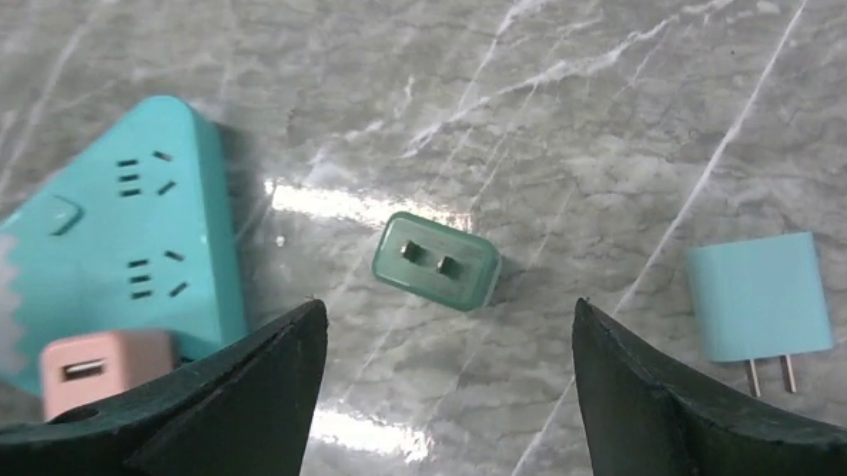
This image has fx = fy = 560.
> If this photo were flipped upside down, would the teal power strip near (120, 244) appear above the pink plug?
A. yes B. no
B. no
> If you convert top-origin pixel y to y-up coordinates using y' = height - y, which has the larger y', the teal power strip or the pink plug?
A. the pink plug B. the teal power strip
B. the teal power strip
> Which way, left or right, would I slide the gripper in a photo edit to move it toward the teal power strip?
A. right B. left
B. left
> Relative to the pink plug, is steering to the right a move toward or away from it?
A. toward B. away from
B. away from
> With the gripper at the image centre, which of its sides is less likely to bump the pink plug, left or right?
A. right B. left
A. right
